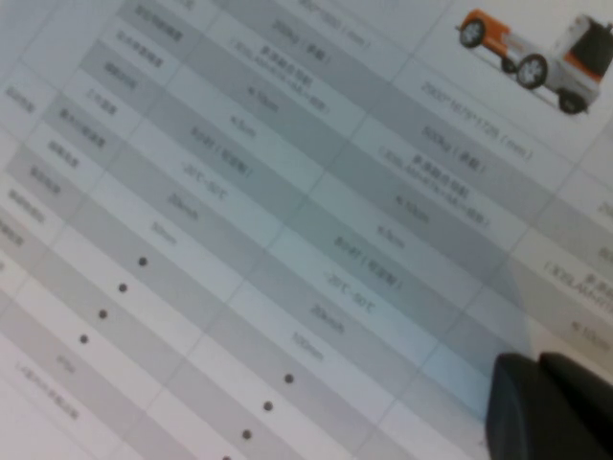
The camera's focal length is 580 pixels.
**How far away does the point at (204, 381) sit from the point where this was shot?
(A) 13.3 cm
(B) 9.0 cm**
(A) 13.3 cm

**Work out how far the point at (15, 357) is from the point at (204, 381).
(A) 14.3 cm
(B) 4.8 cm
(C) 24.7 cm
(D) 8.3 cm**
(B) 4.8 cm

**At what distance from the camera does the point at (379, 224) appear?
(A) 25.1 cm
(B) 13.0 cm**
(B) 13.0 cm

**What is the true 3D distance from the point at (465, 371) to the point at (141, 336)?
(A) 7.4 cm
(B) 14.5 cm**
(A) 7.4 cm

